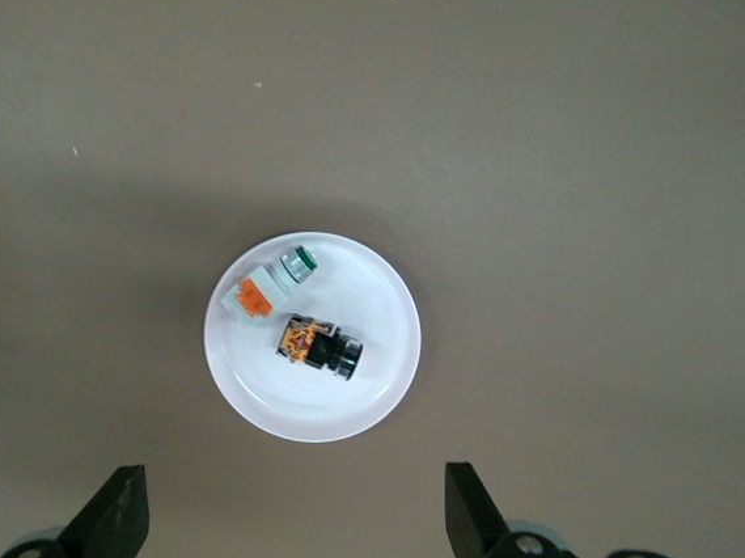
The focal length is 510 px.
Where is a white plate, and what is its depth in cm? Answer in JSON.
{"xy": [301, 404], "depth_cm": 45.6}
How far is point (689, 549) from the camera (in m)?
0.47
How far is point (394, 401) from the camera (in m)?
0.44
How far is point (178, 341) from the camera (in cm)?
45.6
